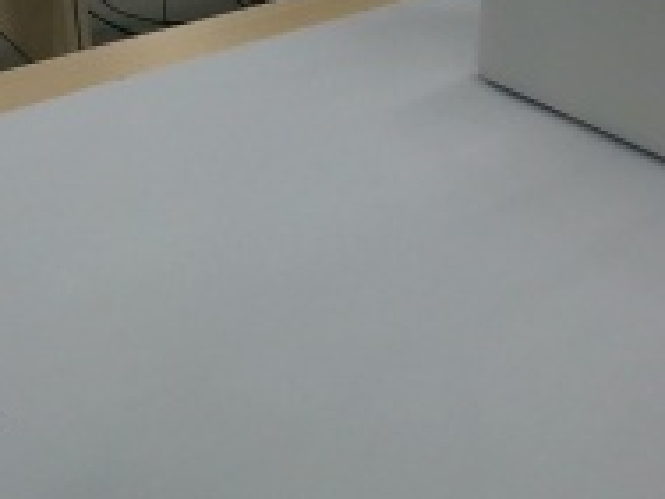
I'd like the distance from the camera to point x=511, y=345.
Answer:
28.7 cm
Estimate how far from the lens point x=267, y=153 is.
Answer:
38.5 cm
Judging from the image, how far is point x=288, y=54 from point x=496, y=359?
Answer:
27.6 cm
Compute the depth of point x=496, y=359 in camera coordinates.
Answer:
28.1 cm
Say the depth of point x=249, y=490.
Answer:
23.0 cm
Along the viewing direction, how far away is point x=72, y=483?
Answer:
22.8 cm
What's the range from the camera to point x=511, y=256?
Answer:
33.0 cm
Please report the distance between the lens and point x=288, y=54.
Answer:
48.6 cm
